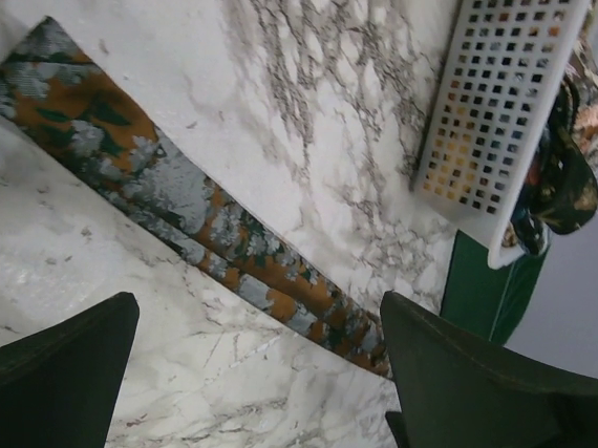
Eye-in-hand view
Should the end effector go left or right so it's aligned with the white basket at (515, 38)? Right.
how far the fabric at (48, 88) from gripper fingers Roughly 9.9 centimetres.
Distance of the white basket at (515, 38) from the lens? Roughly 31.5 centimetres.
